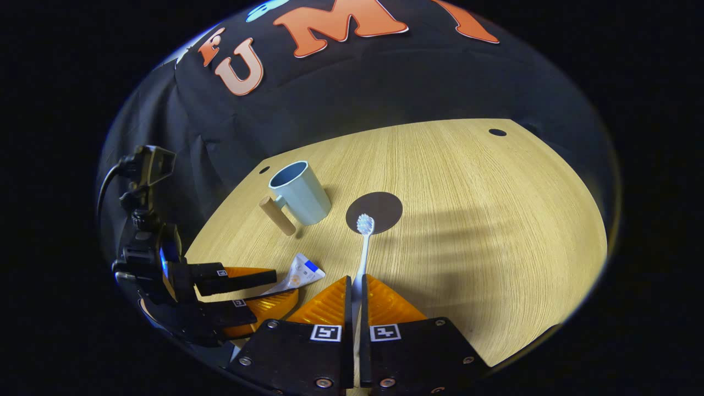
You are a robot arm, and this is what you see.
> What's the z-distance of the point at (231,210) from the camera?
17.9 inches
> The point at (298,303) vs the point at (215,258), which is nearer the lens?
the point at (298,303)
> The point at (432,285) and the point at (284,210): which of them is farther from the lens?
the point at (284,210)
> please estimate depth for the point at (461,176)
9.7 inches
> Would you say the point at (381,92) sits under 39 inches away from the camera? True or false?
true
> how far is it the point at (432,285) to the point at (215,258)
17.3 inches
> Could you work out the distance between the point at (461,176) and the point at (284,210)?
12.6 inches
